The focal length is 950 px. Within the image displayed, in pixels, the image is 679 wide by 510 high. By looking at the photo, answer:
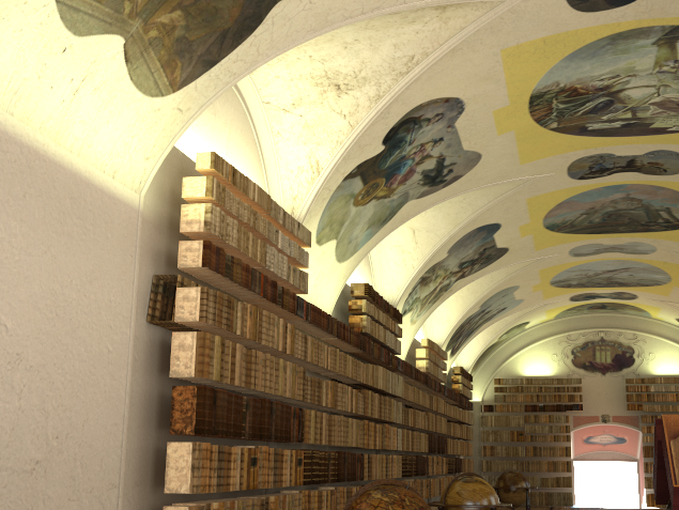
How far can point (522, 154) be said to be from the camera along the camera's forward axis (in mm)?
17586

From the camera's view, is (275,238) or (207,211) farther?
(275,238)

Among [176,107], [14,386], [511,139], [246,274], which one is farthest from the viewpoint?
[511,139]

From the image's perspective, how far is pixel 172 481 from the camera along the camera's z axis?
9.47 metres

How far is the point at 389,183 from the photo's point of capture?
1586 cm

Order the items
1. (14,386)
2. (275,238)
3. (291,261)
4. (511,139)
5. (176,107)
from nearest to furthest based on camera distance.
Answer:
1. (14,386)
2. (176,107)
3. (275,238)
4. (291,261)
5. (511,139)

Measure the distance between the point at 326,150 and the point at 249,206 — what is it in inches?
111

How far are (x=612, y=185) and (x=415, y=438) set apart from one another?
7474 millimetres

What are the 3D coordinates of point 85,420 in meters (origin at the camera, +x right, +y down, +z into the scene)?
(-2.22, 1.45, 8.46)

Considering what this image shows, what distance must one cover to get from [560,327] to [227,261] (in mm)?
29323

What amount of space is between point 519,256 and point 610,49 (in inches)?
484

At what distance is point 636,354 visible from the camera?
36.9 metres

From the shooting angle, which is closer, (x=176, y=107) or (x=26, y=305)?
(x=26, y=305)

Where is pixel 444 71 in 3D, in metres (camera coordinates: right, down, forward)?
(1.46, -2.57, 13.14)

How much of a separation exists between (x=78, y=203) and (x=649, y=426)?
102ft

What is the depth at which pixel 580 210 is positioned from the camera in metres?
22.2

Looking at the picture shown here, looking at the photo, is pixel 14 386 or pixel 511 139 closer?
pixel 14 386

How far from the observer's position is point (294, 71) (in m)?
12.7

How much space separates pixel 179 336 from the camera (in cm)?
978

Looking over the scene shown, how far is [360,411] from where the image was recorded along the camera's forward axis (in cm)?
1676

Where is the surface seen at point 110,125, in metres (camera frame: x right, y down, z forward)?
(-2.10, -1.19, 8.78)

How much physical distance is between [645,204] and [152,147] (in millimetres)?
15168

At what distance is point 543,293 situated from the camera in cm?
3195
